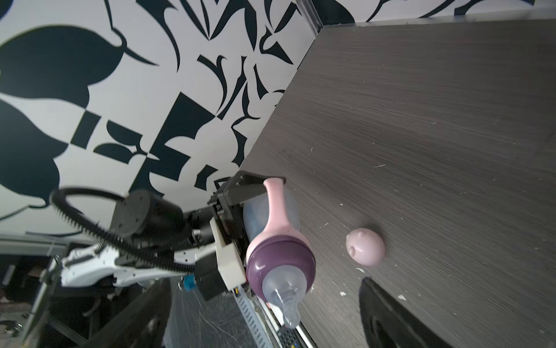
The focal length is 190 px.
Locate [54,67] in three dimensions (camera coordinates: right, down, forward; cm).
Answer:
(-47.5, -22.5, 43.3)

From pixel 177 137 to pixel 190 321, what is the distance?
1.978ft

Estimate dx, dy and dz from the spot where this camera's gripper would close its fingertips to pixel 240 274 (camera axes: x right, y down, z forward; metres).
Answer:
(-0.028, 0.042, 0.102)

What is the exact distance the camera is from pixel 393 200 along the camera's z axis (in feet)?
1.317

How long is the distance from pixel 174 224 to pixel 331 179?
38.3 cm

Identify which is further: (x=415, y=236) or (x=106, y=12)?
(x=106, y=12)

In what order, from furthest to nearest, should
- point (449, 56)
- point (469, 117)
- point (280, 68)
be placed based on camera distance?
point (280, 68) > point (449, 56) > point (469, 117)

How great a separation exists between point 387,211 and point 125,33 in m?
0.716

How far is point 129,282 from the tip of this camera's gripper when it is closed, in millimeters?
368

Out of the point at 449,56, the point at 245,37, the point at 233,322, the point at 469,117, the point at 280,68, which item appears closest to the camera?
the point at 469,117

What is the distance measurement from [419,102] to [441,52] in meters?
0.115

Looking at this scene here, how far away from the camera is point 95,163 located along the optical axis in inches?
21.72

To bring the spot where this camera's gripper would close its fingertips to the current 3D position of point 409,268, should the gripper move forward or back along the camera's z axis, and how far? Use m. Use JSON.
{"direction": "forward", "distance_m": 0.259}

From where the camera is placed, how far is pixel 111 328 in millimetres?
64

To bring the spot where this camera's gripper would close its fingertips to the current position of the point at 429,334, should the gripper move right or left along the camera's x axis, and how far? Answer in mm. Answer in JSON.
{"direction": "right", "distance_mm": 53}

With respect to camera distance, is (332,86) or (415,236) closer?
(415,236)

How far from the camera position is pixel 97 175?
567mm

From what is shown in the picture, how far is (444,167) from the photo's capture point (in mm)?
363

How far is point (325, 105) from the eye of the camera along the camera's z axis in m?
0.594

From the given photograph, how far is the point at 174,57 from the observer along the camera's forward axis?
0.549m

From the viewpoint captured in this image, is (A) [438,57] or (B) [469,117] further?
(A) [438,57]

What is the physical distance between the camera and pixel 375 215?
0.415m

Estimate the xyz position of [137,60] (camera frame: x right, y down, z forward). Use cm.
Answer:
(-33.8, -28.0, 50.8)

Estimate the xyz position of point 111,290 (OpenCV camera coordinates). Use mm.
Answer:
(-298, 206, 373)

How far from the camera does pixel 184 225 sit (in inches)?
11.22

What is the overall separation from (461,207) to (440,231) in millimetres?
49

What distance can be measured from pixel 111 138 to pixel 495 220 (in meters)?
0.848
